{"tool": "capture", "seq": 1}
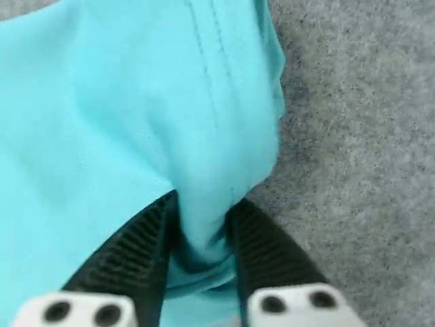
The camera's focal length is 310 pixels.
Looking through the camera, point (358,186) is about 0.172 m away.
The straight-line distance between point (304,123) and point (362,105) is 0.033 m.
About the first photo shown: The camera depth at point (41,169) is 0.146 m.
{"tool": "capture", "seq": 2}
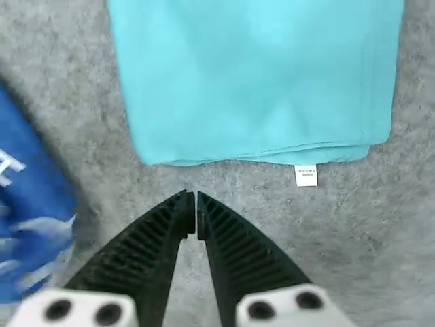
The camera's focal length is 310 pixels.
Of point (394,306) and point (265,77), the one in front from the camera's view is point (265,77).
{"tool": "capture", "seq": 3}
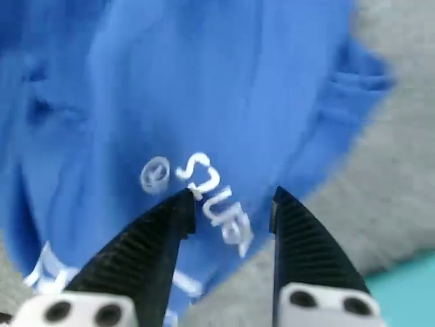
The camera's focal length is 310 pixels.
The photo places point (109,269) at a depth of 0.089 m.
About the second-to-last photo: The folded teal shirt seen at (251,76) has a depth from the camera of 0.192 m.
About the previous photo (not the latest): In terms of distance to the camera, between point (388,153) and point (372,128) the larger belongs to point (388,153).
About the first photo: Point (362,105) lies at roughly 0.169 m from the camera.
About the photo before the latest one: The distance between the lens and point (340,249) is 0.245 m.
